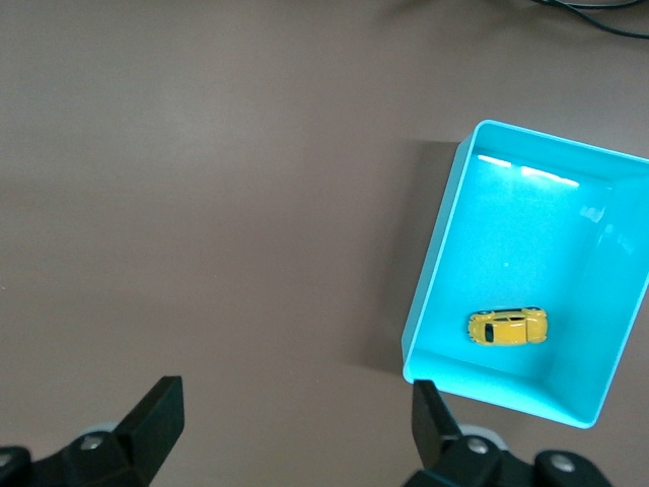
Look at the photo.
Prompt: In this wrist-cam shot, is the yellow beetle car right of the fingers?
Response: Yes.

Prompt: In this wrist-cam shot, is the turquoise bin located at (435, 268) right of the fingers?
Response: Yes.

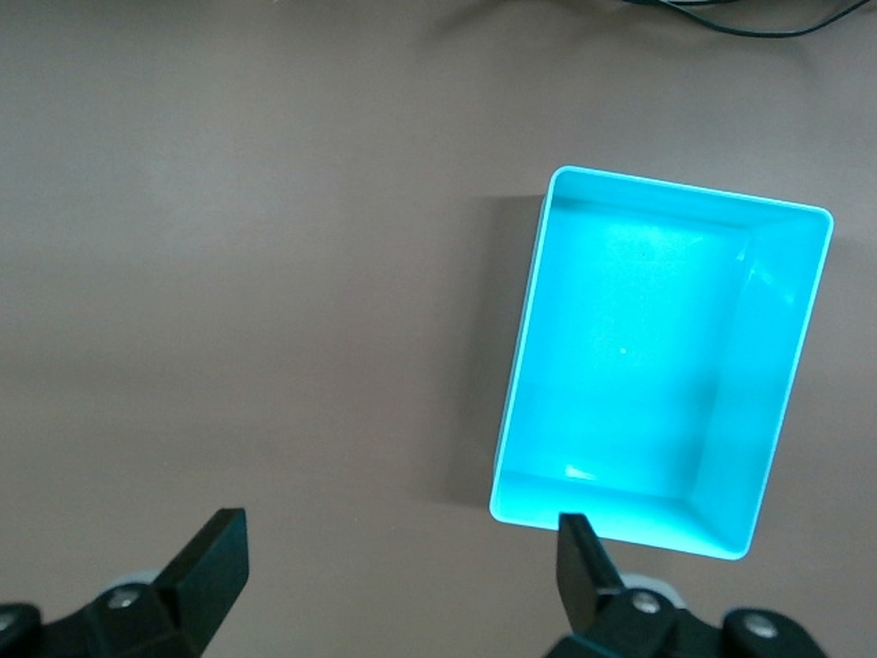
Prompt: In this wrist-cam shot, is the bin located at (769, 383) right of the fingers?
Response: Yes.

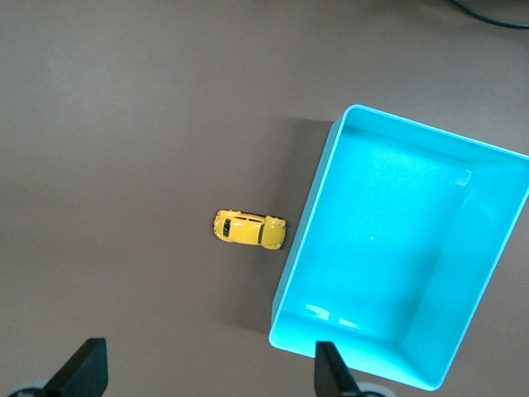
Prompt: In this wrist-cam shot, is the car right of the fingers?
Response: Yes.

